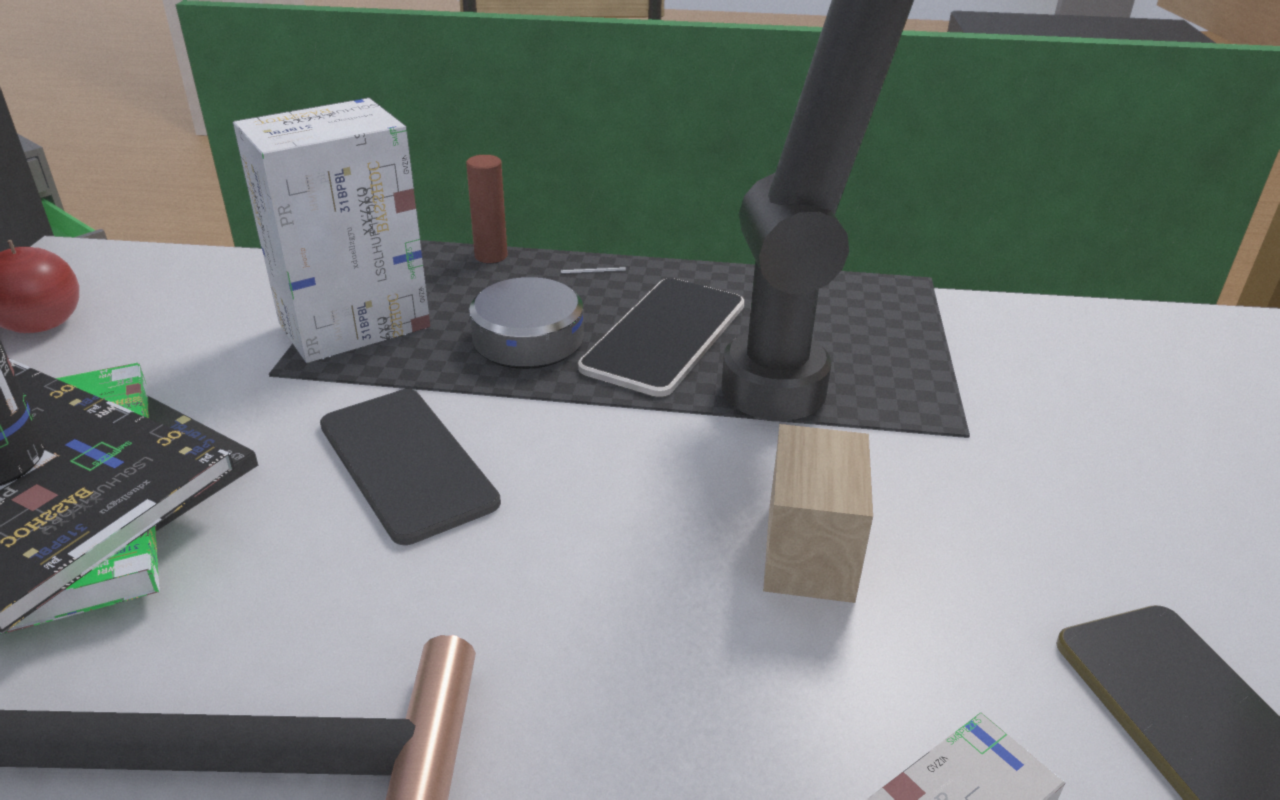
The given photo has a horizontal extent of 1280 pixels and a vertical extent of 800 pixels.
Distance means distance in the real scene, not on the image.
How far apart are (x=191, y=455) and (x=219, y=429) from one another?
9.4 centimetres

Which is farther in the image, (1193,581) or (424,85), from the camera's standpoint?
(424,85)

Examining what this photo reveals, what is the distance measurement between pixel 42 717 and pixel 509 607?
22.2 cm

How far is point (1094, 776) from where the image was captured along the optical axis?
0.459 metres

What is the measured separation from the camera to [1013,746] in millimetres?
428

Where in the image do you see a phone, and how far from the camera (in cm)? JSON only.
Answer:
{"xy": [662, 337], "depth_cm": 75.0}

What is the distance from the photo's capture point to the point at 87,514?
1.743 ft

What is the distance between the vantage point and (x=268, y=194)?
2.148ft

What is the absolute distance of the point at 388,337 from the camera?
75.5 cm

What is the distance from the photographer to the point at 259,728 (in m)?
0.443

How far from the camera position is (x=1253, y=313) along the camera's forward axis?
818 mm

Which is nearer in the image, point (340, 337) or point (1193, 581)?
point (1193, 581)

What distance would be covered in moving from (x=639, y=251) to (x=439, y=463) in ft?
2.195

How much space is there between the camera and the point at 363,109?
704 millimetres

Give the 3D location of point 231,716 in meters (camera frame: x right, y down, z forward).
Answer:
(-0.187, 0.145, 0.450)

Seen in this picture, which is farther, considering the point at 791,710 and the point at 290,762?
the point at 791,710

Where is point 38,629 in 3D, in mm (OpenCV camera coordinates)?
(-319, 122, 520)

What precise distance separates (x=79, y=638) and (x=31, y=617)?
0.025m

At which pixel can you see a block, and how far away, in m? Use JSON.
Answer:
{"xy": [819, 513], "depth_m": 0.513}
